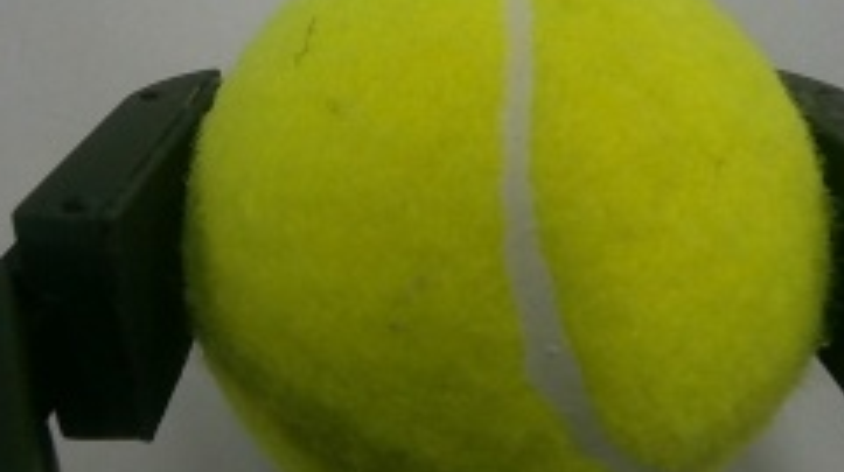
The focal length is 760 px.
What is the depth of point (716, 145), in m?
0.07
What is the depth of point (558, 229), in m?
0.06
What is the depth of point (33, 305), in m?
0.07
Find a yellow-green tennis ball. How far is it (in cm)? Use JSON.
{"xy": [506, 232], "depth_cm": 6.2}
